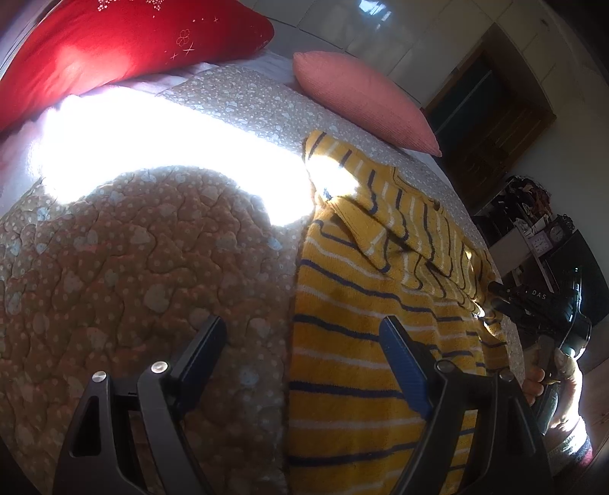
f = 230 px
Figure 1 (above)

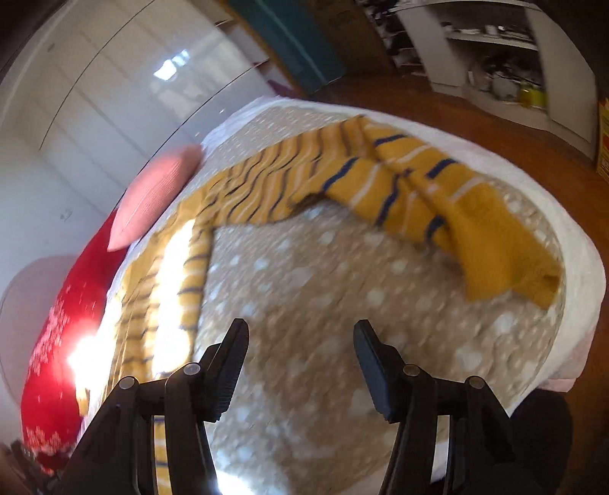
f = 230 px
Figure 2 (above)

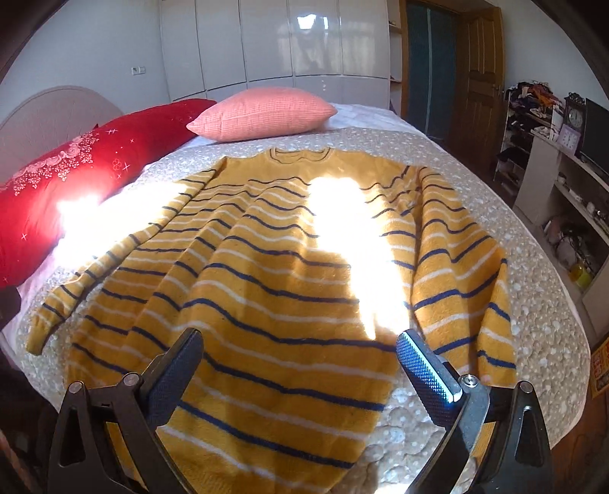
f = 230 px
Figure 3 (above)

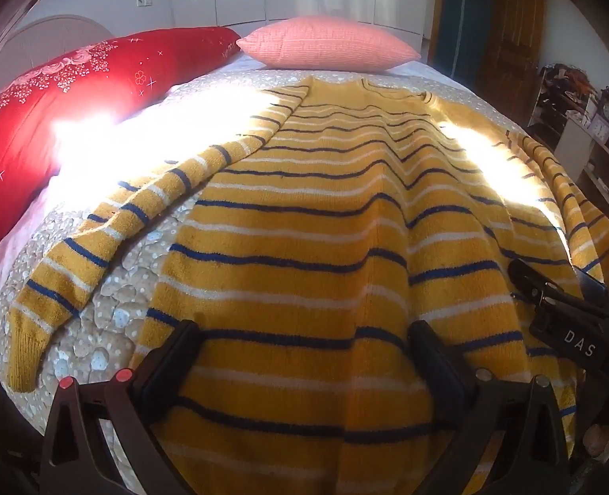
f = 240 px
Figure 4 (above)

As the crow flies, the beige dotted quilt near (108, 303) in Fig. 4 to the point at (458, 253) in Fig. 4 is 0.20 m.
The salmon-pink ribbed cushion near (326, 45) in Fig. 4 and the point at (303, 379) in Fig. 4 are 0.60 m apart.
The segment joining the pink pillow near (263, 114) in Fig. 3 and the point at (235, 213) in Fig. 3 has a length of 0.41 m.
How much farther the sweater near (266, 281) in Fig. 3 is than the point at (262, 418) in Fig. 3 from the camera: 0.09 m.
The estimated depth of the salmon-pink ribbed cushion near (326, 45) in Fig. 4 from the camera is 0.41 m.
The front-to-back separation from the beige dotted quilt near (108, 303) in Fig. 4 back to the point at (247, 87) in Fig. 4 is 0.27 m.
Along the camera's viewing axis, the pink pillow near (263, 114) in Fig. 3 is 0.53 m out.
